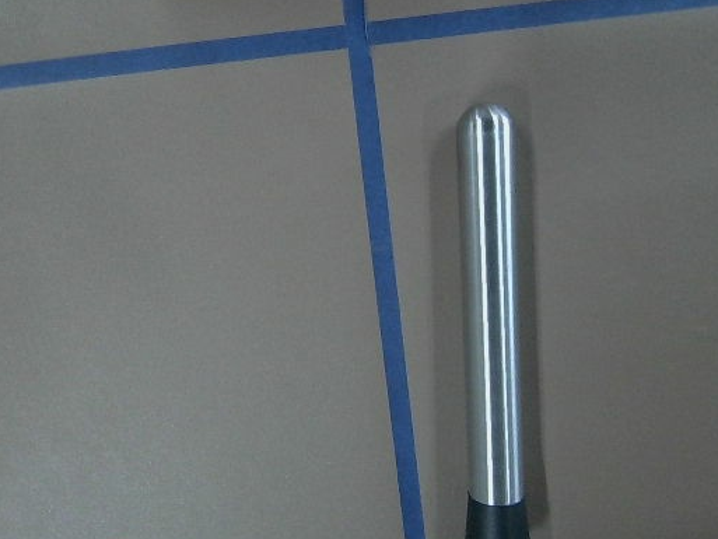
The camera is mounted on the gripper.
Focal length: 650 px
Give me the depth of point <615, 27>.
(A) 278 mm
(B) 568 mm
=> (A)
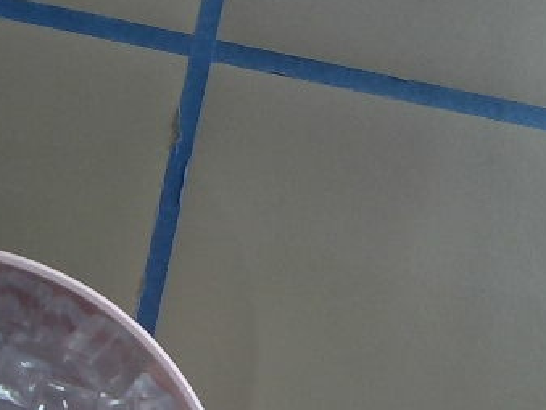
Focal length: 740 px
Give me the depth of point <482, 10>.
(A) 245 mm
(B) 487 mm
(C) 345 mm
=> (C)
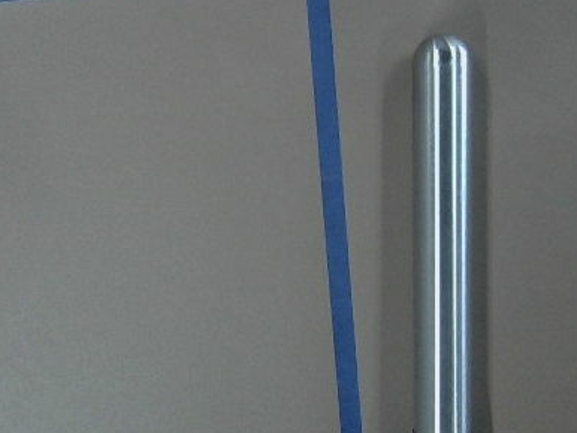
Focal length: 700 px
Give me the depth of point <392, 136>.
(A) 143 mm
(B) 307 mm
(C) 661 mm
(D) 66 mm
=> (B)
